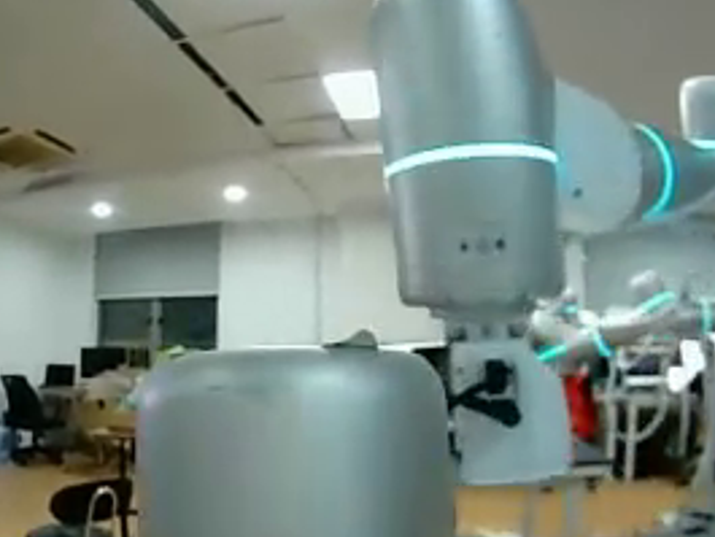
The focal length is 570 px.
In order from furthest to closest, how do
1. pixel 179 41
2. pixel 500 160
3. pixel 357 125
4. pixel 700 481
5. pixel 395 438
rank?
pixel 357 125
pixel 179 41
pixel 700 481
pixel 500 160
pixel 395 438

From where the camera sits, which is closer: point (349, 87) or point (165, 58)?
point (165, 58)

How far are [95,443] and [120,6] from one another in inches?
148.95

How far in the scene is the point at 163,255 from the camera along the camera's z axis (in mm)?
5599

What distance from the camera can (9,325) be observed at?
15.647 ft

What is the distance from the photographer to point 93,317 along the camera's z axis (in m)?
5.813

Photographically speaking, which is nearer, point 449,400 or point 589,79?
point 449,400

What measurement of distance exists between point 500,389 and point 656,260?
5109mm

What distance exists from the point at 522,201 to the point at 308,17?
261.4 cm

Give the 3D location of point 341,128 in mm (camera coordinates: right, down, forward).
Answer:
(-101, -970, 3866)

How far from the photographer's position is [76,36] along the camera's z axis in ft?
8.138

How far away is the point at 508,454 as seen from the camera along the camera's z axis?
276mm

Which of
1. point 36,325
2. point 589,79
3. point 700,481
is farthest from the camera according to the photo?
point 36,325

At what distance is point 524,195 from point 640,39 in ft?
9.731

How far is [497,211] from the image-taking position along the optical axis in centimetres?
27.9

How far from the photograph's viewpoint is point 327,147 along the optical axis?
4.130 metres

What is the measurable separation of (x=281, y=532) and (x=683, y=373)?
198.65 inches

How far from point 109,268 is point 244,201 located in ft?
5.881

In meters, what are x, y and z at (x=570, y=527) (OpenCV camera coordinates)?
(0.618, 0.711, 1.418)

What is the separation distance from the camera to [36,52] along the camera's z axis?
99.56 inches

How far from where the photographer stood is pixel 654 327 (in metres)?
1.486

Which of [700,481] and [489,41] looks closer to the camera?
[489,41]

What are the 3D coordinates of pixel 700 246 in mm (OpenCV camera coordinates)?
(3102, -275, 4519)
